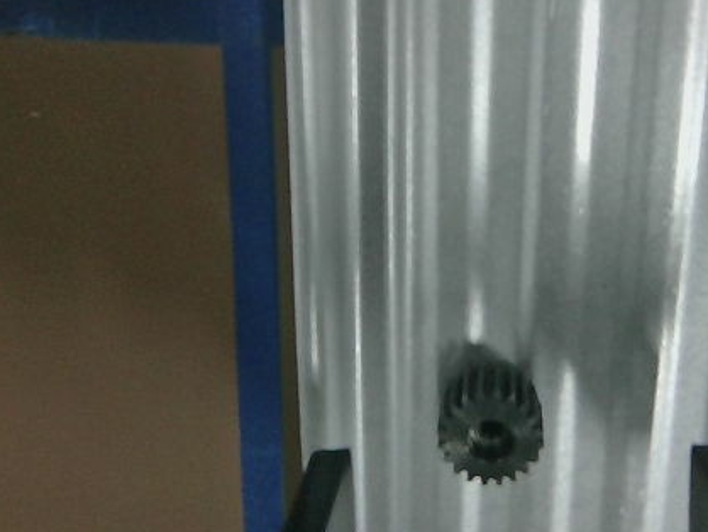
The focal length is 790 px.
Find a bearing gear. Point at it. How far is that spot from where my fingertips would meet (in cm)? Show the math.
Where the fingertips would meet: pixel (518, 483), depth: about 16.0 cm
Bearing gear: pixel (488, 419), depth: about 16.2 cm
Forward = object depth - fingertip depth = 16.2 - 16.0 = 0.2 cm
Right of the fingertips: about -0.6 cm
Down from the fingertips: about -1.3 cm
Distance = sqrt(forward^2 + right^2 + down^2) = sqrt(0.2^2 + (-0.6)^2 + (-1.3)^2) = 1.4 cm
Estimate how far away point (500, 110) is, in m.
0.15
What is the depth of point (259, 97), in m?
0.16
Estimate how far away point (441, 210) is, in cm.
16.0
